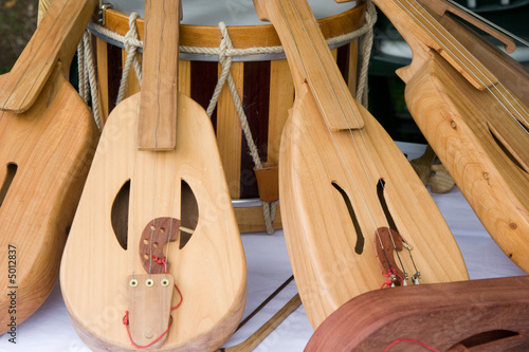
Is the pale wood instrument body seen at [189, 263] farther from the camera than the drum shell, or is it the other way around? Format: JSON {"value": "drum shell"}
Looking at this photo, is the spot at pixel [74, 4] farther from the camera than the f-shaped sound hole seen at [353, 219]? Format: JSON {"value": true}
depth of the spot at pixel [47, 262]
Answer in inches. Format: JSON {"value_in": 39.2}
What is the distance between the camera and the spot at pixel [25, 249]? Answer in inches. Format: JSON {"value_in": 38.8}
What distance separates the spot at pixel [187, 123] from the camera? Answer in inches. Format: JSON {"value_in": 42.2}
